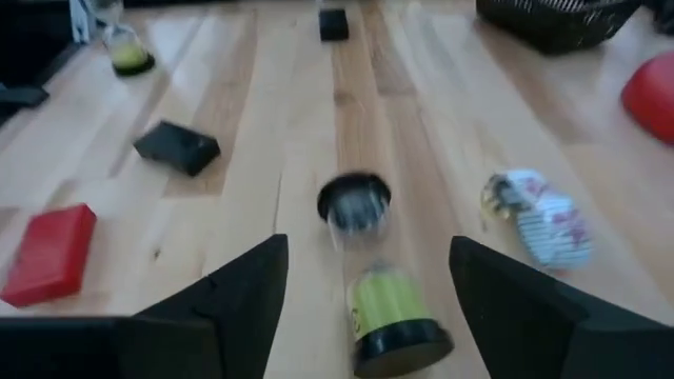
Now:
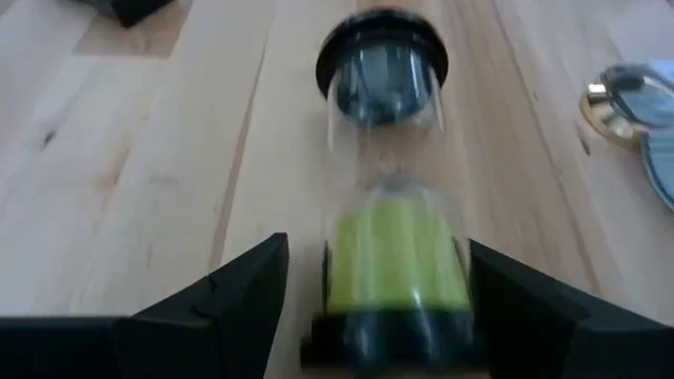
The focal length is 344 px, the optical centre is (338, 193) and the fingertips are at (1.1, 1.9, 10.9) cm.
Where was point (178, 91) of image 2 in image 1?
[229, 217]
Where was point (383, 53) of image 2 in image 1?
[356, 195]
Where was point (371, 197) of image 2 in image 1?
[367, 276]
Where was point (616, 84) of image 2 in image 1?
[496, 186]
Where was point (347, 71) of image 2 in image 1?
[338, 206]
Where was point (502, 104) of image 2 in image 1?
[431, 205]
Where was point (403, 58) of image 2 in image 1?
[367, 195]
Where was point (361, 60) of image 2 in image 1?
[345, 200]
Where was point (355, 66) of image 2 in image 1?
[342, 204]
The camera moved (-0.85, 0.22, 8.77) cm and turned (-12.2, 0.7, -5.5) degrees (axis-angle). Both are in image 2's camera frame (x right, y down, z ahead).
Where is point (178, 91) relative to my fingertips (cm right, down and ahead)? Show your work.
In image 1: (229, 217)
Lens distortion: small
Corrected for the turn = (229, 217) rotated by (12.2, -0.7, 5.5) degrees = (225, 132)
Disparity in x = 225 - 178 = 47 px
Pixels from centre = 225 - 338 = -113 px
Depth = (focal length · move right - pixels from centre · move ahead) / disparity = (344 · (-0.85) - (-113) · 8.77) / 47 = (-292.4 - (-991.01)) / 47 = 698.61 / 47 = 14.9 cm
Right of the camera = (x - centre x) · depth / focal length = (178 - 338) · 14.9 / 344 = -6.9 cm
Down from the camera = (y - centre y) · depth / focal length = (91 - 193) · 14.9 / 344 = -4.4 cm
Offset = (right, down, depth) - fingertips = (-6.9, -4.4, 14.9) - (1.1, 1.9, 10.9) = (-8.0, -6.3, 4.0) cm
Is that point where the fingertips would close? no
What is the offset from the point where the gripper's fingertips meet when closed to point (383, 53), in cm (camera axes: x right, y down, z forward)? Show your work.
In image 1: (356, 195)
Lens distortion: small
Corrected for the turn = (356, 195) rotated by (12.2, -0.7, 5.5) degrees = (355, 122)
Disparity in y = 122 - 53 = 69 px
Pixels from centre = 122 - 193 = -71 px
Depth = (focal length · move down - pixels from centre · move ahead) / disparity = (344 · 0.22 - (-71) · 8.77) / 69 = (75.68 - (-622.67)) / 69 = 698.35 / 69 = 10.1 cm
Right of the camera = (x - centre x) · depth / focal length = (383 - 338) · 10.1 / 344 = 1.3 cm
Down from the camera = (y - centre y) · depth / focal length = (53 - 193) · 10.1 / 344 = -4.1 cm
Offset = (right, down, depth) - fingertips = (1.3, -4.1, 10.1) - (1.1, 1.9, 10.9) = (0.2, -6.0, -0.8) cm
Is that point where the fingertips would close? no
